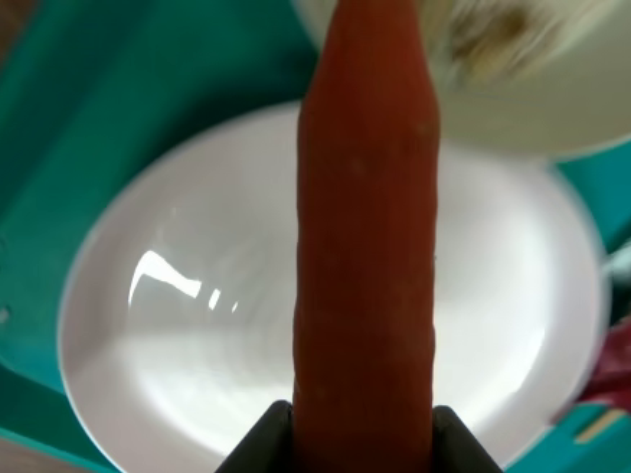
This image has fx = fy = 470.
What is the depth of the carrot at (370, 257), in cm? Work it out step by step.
Actual size ≈ 2.1 cm
Opposite edges: (298, 256), (432, 259)
Apparent size = √((432 - 298)² + (259 - 256)²) = 134 px
Depth = focal length · actual size / apparent size = 470 · 2.1 / 134 = 7.4 cm
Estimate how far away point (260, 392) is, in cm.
18.5
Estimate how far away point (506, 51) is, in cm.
12.7
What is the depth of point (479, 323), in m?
0.183
